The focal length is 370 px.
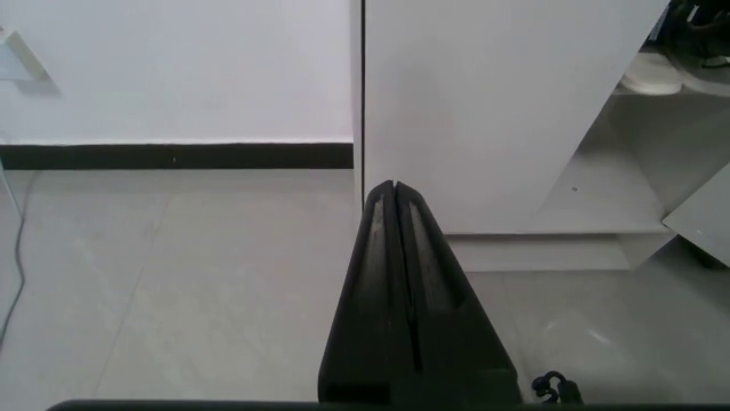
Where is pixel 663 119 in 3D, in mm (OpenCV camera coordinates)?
(507, -152, 614)

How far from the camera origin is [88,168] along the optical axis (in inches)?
33.54

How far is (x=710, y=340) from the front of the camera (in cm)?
66.2

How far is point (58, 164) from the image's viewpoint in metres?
0.842

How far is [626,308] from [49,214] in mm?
1196

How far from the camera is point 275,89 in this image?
2.361 feet

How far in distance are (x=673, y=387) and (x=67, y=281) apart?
111.3 cm

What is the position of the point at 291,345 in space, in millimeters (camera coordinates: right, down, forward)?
(-123, 238, 654)

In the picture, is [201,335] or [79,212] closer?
[201,335]

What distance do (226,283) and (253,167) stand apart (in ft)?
0.925

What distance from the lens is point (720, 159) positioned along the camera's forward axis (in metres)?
0.517

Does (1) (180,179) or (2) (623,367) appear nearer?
(2) (623,367)

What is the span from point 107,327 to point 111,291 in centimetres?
6.9

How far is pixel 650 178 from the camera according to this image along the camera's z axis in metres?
0.653

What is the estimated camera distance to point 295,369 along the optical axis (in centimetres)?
63.1

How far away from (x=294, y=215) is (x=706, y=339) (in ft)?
2.678

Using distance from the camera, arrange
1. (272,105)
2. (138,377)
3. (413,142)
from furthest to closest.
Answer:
1. (272,105)
2. (138,377)
3. (413,142)

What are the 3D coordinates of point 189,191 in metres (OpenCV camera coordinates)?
(-0.385, -0.042, 0.835)

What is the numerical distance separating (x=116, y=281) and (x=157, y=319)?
125 millimetres

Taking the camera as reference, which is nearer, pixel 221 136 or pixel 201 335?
pixel 201 335

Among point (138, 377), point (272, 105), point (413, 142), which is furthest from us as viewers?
point (272, 105)

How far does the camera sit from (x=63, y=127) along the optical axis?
776 millimetres

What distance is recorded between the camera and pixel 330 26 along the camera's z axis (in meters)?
0.627
